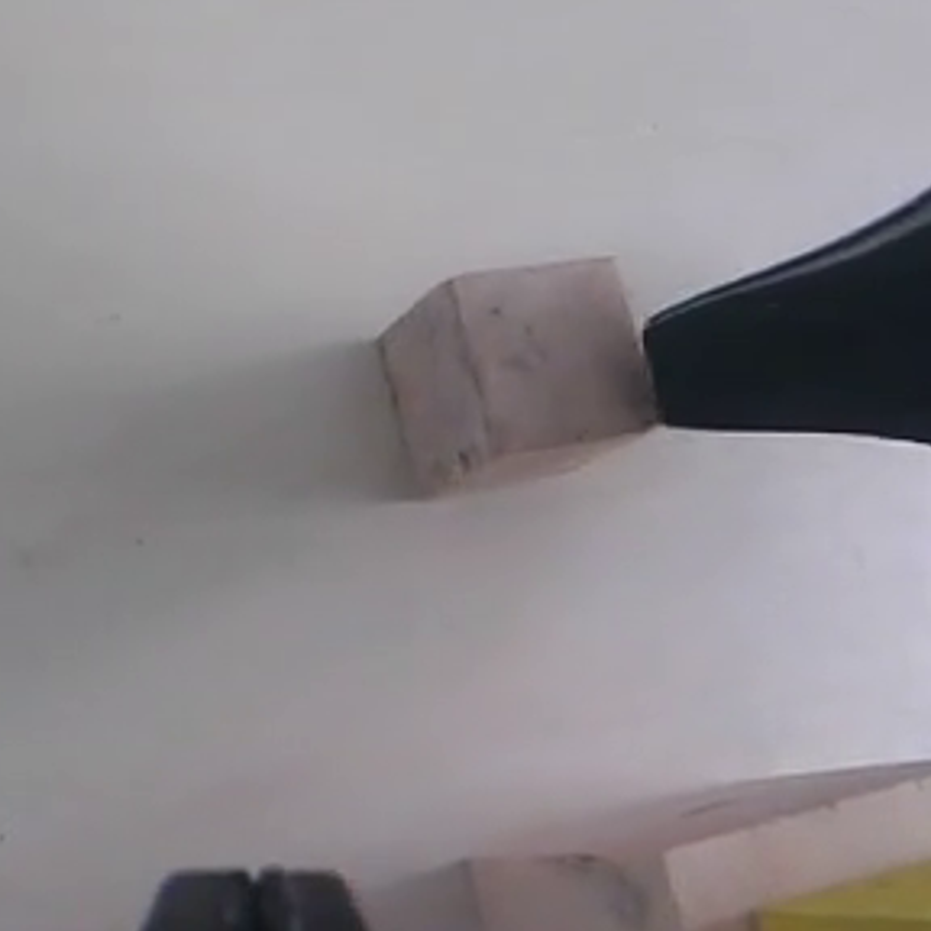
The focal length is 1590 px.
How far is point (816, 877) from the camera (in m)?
0.276
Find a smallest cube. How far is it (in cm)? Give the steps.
Pixel: (512, 366)
Endpoints: (394, 405), (637, 338)
Size in the image = sqrt((637 - 394)**2 + (405 - 338)**2) = 252 px
Physical size ~ 5.5 cm
Distance = focal length * physical size / size in the image = 1590 * 5.5 / 252 = 34.7 cm
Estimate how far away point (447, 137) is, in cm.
37.7
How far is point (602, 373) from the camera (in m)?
0.325
